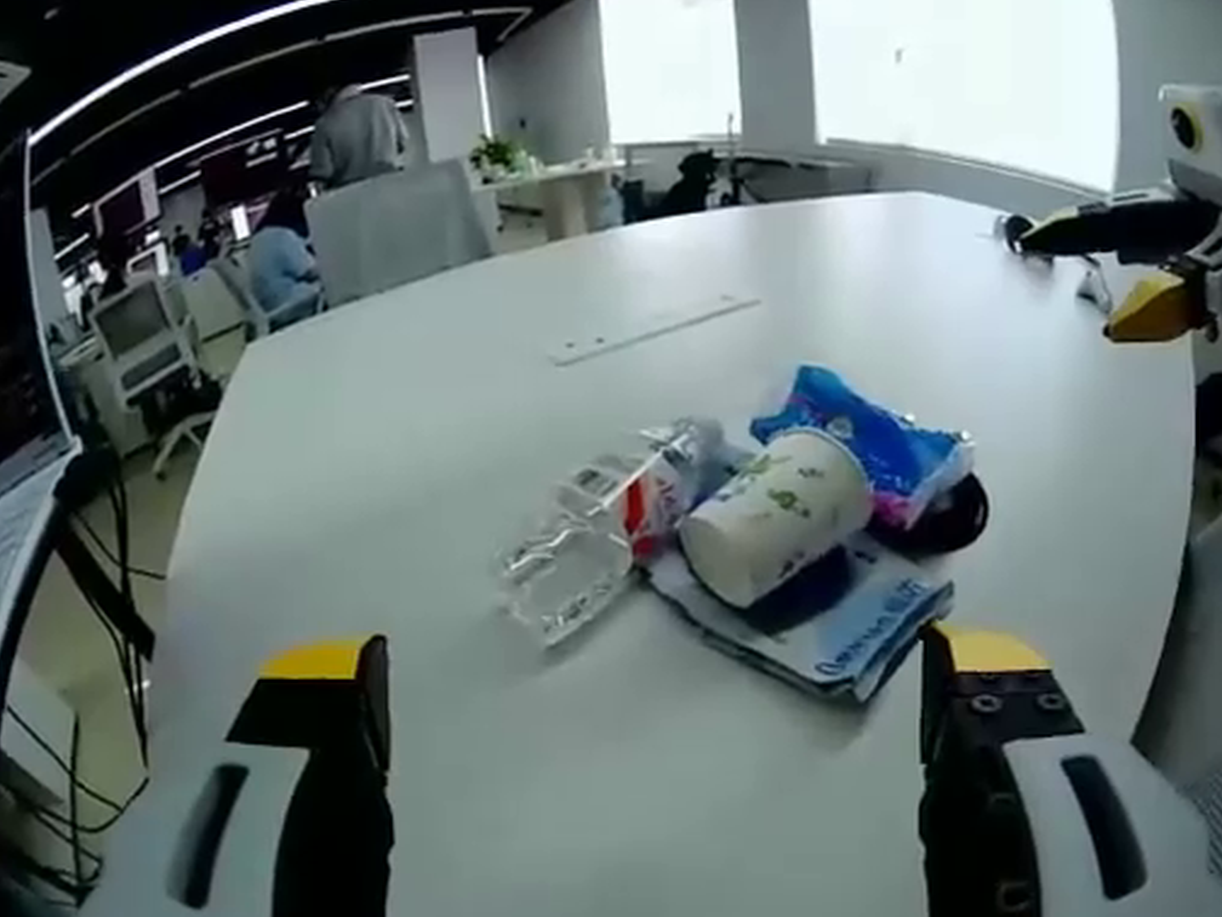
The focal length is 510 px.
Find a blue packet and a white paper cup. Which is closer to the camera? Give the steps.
Blue packet: at (910, 462), depth ≈ 28.4 cm
White paper cup: at (801, 493), depth ≈ 23.5 cm
Depths: 23.5 < 28.4
Answer: white paper cup
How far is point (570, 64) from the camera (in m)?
4.20
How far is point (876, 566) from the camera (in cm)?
26.4
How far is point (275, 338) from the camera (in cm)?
78.8
